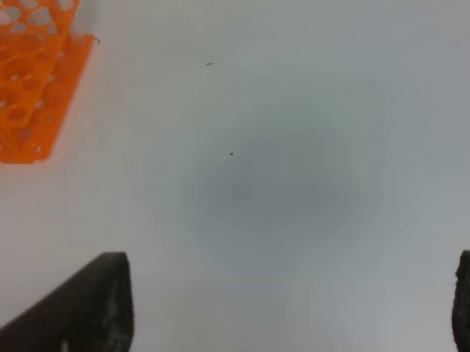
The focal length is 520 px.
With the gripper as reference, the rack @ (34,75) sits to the left.
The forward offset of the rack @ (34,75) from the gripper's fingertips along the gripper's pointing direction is 35 cm.
